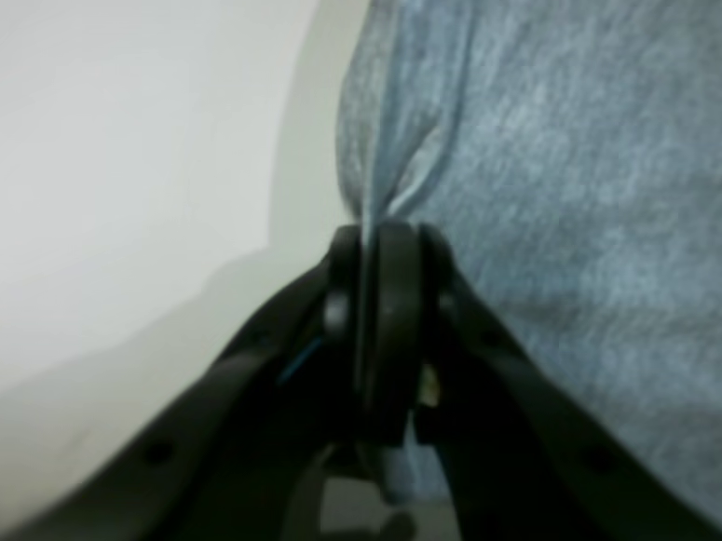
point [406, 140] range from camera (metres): 0.12
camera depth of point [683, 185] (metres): 0.13
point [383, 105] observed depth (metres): 0.12
